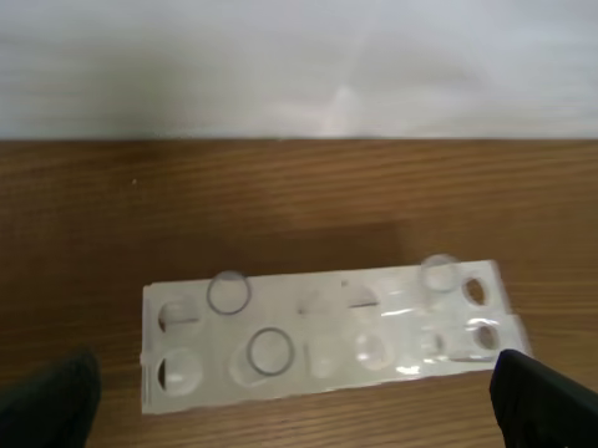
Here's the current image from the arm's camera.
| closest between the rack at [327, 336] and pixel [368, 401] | The rack at [327, 336] |
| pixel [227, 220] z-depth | 29.6 centimeters |
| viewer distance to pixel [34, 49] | 22.7 centimeters |
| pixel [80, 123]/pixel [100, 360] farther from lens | Pixel [80, 123] |
